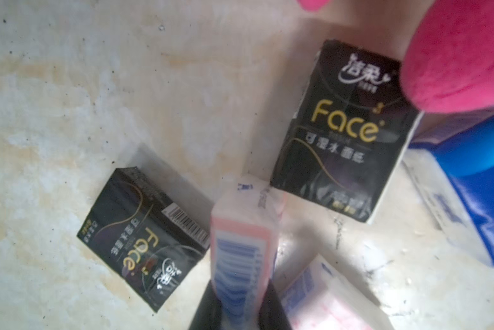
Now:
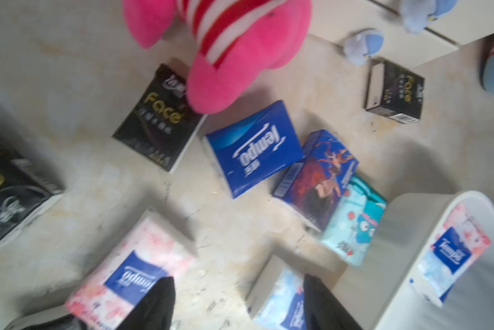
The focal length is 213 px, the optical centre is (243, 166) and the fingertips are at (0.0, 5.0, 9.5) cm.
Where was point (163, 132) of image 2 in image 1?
[350, 163]
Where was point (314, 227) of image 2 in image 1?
out of view
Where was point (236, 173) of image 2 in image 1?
out of view
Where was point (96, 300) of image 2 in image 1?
out of view
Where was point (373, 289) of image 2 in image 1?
out of view
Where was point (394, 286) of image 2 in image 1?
out of view
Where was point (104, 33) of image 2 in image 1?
[234, 16]
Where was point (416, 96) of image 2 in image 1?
out of view
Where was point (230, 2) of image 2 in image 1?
out of view
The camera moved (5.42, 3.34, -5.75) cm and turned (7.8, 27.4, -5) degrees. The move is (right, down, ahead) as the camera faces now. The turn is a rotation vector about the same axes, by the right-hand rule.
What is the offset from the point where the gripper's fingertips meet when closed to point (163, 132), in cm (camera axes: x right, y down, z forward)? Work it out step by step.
In image 1: (350, 163)
Lens distortion: small
Corrected for the turn = (350, 163) rotated by (-7.8, -27.4, 5) degrees = (239, 196)
Disparity in x = 239 − 163 = 76 px
Pixels from centre = 239 − 243 = -4 px
Depth = (focal length × move right − pixels from centre × move ahead) / disparity = (213 × 5.42 − (-4) × (-5.75)) / 76 = (1154.46 − 23) / 76 = 1131.46 / 76 = 14.9 cm
Right of the camera ≈ -5.6 cm
Down from the camera ≈ -2.2 cm
From the fingertips = (right, down, depth) − fingertips = (-5.6, -2.2, 14.9) − (0.0, 5.0, 9.5) = (-5.6, -7.2, 5.4) cm
Between the fingers? no
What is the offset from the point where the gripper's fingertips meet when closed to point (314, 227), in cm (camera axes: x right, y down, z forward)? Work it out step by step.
In image 1: out of view, so can't triangulate
Depth ≈ 20.1 cm
Right of the camera ≈ 6.7 cm
Down from the camera ≈ 5.4 cm
From the fingertips = (right, down, depth) − fingertips = (6.7, 5.4, 20.1) − (0.0, 5.0, 9.5) = (6.7, 0.4, 10.6) cm
Between the fingers? no
